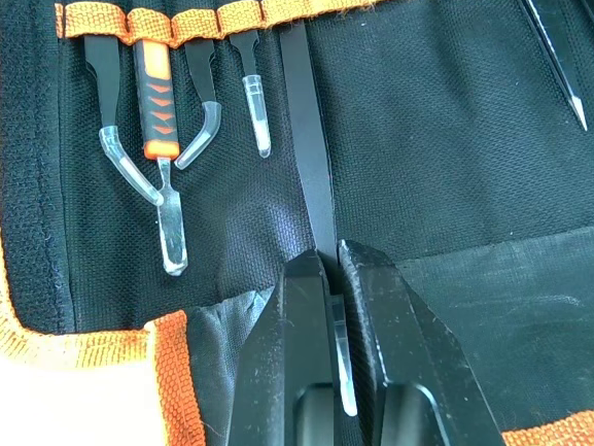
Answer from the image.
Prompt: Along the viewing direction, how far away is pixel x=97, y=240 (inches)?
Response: 4.2

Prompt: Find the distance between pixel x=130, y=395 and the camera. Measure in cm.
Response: 9.4

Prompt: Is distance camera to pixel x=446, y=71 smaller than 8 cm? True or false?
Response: false

